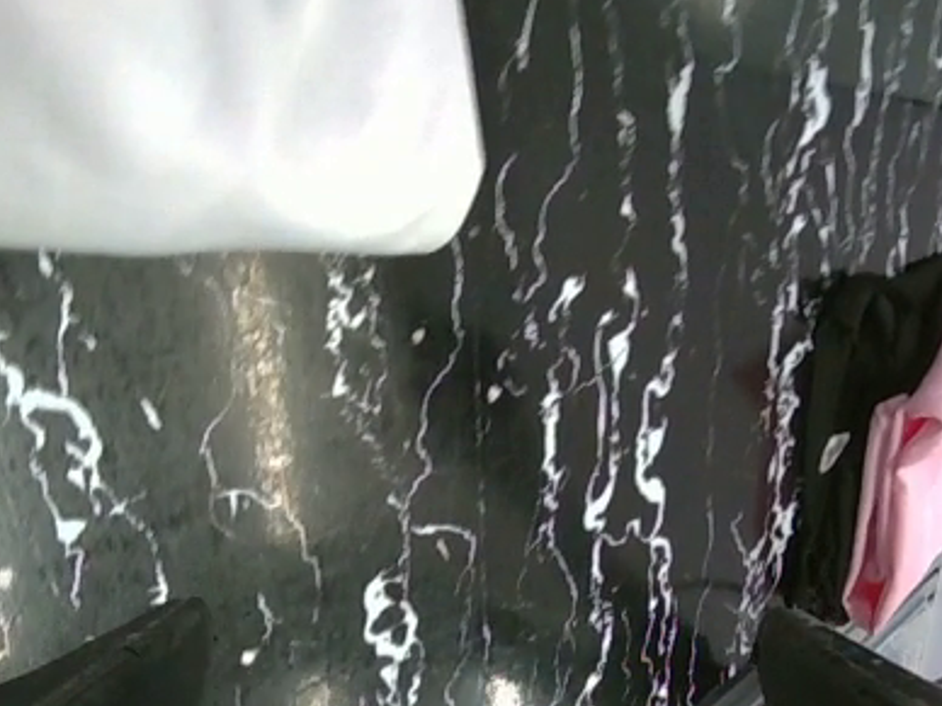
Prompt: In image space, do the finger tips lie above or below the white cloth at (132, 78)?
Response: below

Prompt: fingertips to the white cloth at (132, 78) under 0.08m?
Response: no

